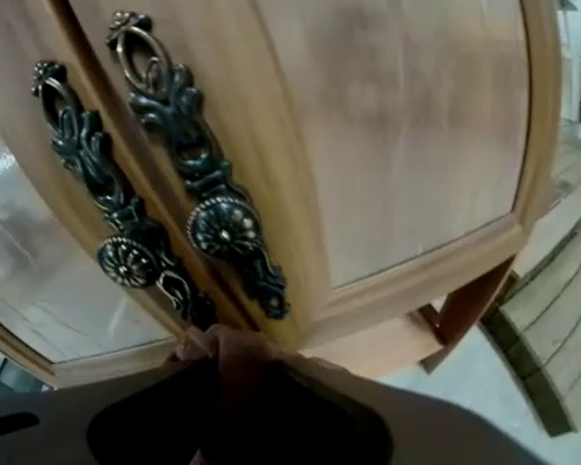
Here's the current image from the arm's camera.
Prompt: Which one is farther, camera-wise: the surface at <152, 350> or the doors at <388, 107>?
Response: Of the surface at <152, 350> and the doors at <388, 107>, the one with the larger depth is the surface at <152, 350>.

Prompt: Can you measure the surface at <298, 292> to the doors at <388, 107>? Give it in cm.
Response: Going straight from the surface at <298, 292> to the doors at <388, 107> covers 9.9 centimetres.

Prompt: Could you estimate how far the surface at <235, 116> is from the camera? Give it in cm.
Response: From the lens, the surface at <235, 116> is about 6.5 centimetres away.

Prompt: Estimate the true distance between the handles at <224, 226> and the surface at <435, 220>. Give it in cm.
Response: Measured point to point, the handles at <224, 226> and the surface at <435, 220> are 12.1 centimetres apart.

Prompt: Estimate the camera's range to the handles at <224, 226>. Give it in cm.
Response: Along the camera's viewing axis, the handles at <224, 226> is 7.7 centimetres out.

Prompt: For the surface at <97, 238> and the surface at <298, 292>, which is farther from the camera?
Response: In this photo, of the surface at <97, 238> and the surface at <298, 292>, the more distant one is the surface at <298, 292>.

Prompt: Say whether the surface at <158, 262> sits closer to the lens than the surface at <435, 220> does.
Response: yes

